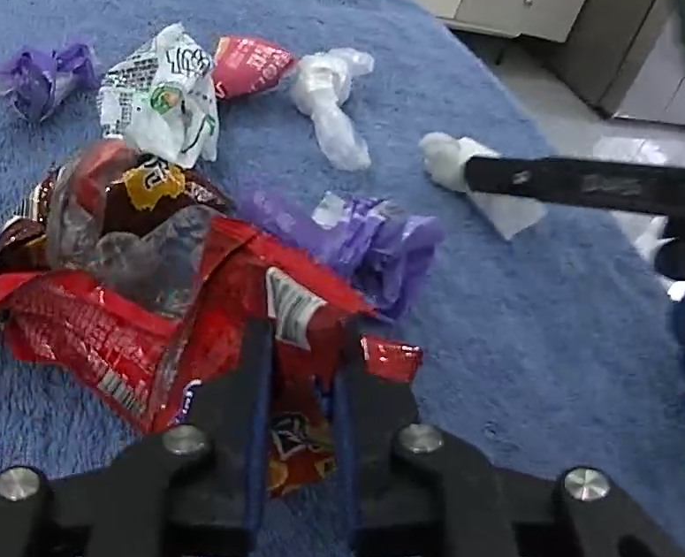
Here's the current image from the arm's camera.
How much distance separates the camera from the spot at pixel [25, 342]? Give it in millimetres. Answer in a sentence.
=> The picture puts the spot at pixel [25, 342] at a depth of 152 mm.
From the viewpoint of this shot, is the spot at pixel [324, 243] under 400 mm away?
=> Yep.
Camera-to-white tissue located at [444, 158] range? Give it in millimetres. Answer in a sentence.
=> The distance from the camera to the white tissue located at [444, 158] is 287 mm.
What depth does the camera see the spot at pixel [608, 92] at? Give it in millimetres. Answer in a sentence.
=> The spot at pixel [608, 92] appears at a camera distance of 1725 mm.
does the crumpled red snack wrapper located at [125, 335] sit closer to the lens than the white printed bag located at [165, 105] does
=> Yep.
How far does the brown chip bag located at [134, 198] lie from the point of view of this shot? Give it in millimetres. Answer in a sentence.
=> The brown chip bag located at [134, 198] has a depth from the camera of 173 mm.
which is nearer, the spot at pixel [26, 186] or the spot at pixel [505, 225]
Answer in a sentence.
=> Of the spot at pixel [26, 186] and the spot at pixel [505, 225], the camera is closer to the spot at pixel [26, 186].
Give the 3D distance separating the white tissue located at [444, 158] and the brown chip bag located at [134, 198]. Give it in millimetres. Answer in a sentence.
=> The distance from the white tissue located at [444, 158] to the brown chip bag located at [134, 198] is 174 mm.
